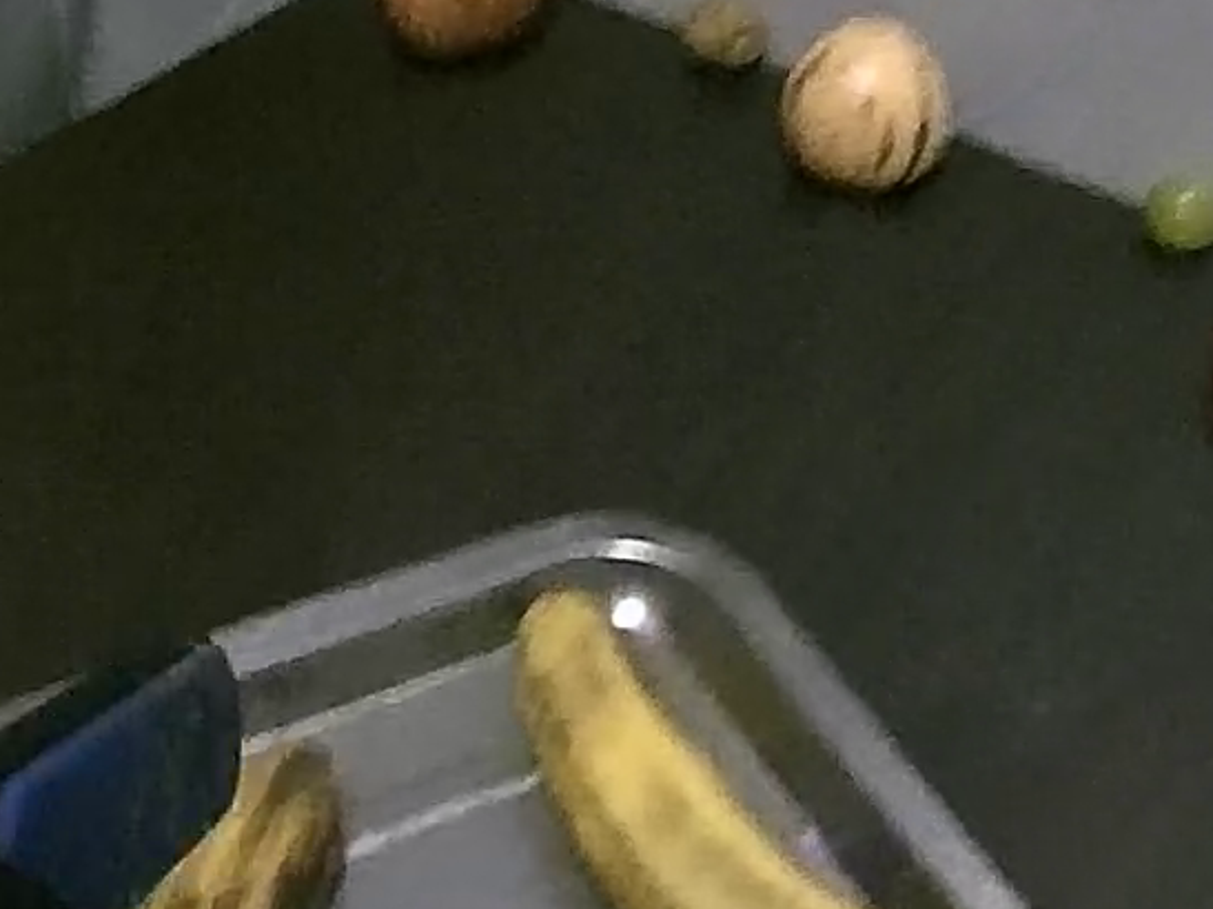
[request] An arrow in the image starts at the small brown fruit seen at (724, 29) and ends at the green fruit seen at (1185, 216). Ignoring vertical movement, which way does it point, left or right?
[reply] Right
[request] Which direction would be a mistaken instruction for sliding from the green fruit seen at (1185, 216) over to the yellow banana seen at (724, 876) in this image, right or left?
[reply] Right
